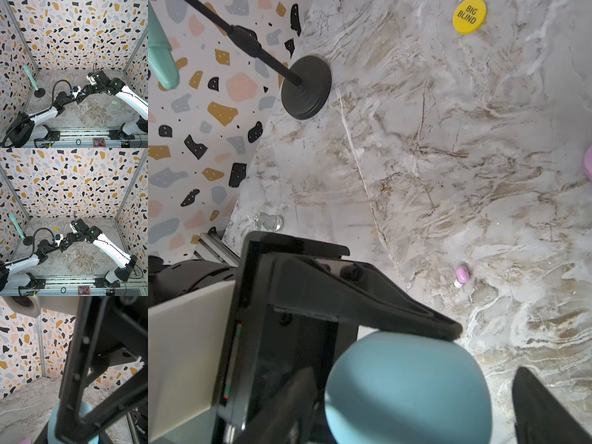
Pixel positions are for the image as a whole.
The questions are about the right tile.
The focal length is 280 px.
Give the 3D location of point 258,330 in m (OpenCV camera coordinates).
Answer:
(-0.046, 0.043, 0.125)

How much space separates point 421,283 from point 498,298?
10.8 centimetres

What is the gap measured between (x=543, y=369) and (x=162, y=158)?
28.20 inches

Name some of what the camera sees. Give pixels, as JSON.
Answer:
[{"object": "blue charging case", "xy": [410, 399]}]

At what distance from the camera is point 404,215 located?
0.421 metres

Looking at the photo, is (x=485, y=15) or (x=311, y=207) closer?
(x=485, y=15)

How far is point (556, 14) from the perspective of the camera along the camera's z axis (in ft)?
1.093

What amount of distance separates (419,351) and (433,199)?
318 mm

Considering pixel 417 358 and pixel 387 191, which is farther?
pixel 387 191

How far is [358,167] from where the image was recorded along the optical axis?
0.480 m

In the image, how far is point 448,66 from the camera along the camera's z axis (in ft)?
1.347

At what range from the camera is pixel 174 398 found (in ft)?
0.369

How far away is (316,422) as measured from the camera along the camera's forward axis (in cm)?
12.6

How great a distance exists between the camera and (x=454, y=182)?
383mm

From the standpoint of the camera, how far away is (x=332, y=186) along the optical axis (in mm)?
506

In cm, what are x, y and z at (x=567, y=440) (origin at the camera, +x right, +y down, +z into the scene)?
(4.5, 4.7, 5.6)

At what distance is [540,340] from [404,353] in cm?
29.2

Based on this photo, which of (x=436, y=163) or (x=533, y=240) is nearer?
(x=533, y=240)
